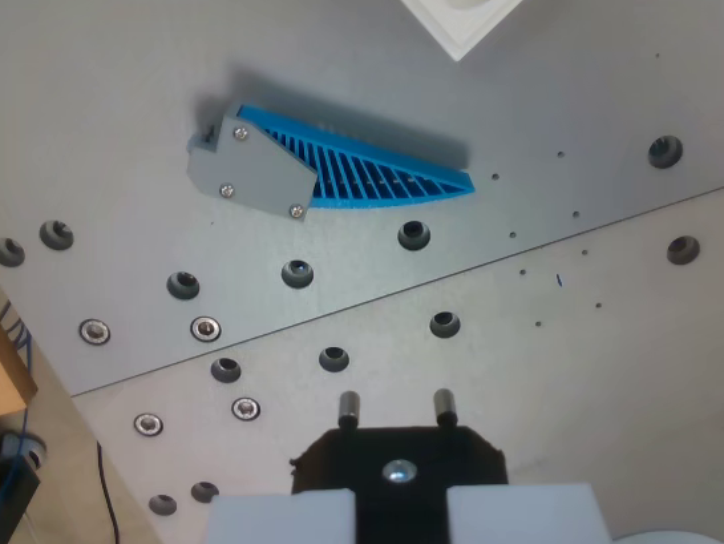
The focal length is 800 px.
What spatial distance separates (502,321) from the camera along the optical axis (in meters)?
0.475

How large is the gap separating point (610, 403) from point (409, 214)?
18.0cm

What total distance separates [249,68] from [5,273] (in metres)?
0.184

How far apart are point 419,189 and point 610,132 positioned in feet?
0.351

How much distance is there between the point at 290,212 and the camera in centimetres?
40.1

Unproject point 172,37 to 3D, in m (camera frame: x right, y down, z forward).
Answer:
(-0.093, -0.115, 0.406)

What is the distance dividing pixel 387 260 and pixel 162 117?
0.142 metres

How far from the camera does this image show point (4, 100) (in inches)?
16.55

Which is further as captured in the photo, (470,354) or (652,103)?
(470,354)

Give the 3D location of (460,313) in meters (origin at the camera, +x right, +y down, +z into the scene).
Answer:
(0.058, 0.024, 0.473)

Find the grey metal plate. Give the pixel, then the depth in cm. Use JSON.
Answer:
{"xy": [646, 363], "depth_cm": 48.8}

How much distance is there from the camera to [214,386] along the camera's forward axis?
19.45 inches

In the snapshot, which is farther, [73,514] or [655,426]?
[73,514]

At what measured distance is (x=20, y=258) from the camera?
45.8 centimetres

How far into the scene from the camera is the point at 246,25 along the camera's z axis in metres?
0.404

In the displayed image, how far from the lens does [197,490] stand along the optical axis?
0.528 m

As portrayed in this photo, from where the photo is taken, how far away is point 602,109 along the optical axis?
42.3 cm

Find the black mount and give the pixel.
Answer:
(399, 459)

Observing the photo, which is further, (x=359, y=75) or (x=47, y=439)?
(x=47, y=439)
